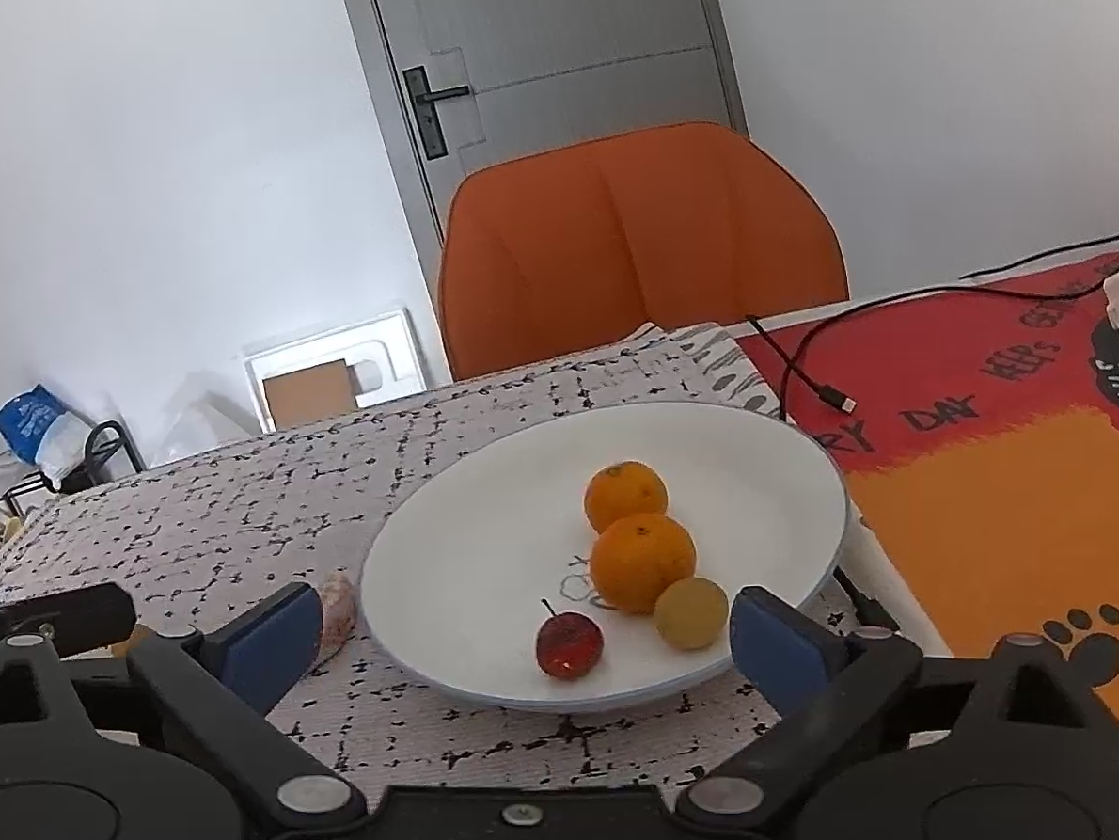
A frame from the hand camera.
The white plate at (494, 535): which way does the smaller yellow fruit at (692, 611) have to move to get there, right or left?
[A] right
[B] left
B
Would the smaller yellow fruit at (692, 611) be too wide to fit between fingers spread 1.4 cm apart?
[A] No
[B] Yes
B
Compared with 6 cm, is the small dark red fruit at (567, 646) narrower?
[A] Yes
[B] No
A
